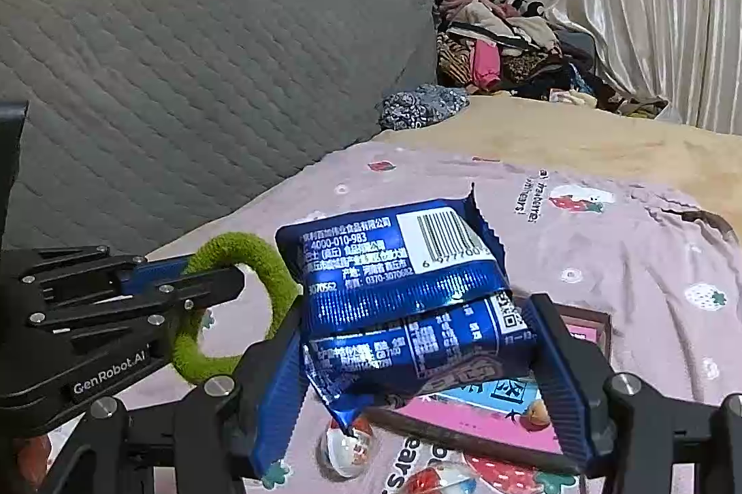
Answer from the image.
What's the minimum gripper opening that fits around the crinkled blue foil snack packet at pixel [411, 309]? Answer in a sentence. A gripper closing on the crinkled blue foil snack packet at pixel [411, 309] needs an opening of about 5.4 cm.
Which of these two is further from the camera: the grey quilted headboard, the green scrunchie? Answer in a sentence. Of the grey quilted headboard and the green scrunchie, the one with the larger depth is the grey quilted headboard.
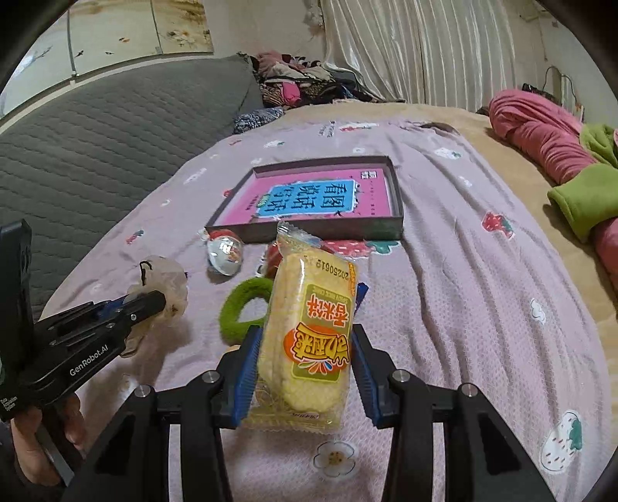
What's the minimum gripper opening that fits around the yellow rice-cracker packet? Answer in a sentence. A gripper closing on the yellow rice-cracker packet needs an opening of about 4.0 cm.
